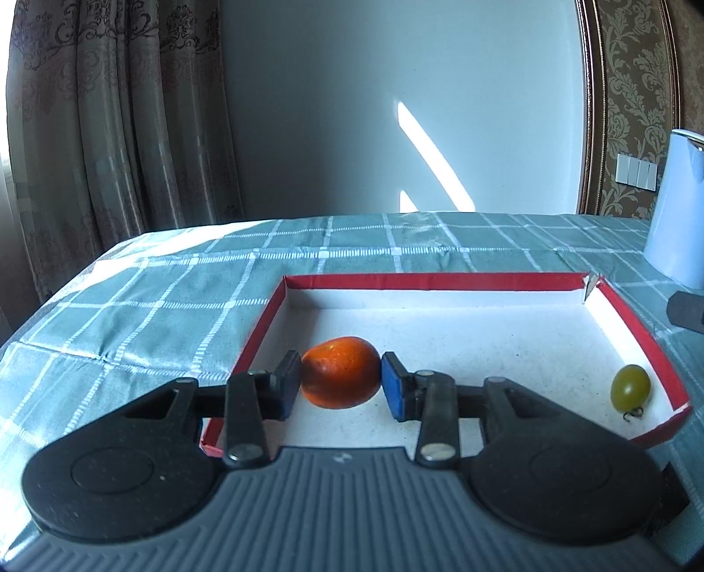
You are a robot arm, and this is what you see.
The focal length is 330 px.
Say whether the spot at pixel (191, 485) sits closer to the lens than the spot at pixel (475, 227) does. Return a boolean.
true
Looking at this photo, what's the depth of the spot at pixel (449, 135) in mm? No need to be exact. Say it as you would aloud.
nine hundred twenty-four millimetres
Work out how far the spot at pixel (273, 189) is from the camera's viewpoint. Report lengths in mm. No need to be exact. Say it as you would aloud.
one thousand one hundred eighty-eight millimetres
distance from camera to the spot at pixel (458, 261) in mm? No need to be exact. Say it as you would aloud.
three hundred eighty-two millimetres
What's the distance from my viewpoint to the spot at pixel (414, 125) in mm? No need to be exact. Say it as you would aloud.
nine hundred forty-five millimetres
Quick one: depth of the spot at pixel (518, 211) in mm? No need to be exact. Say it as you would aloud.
nine hundred fifty-five millimetres
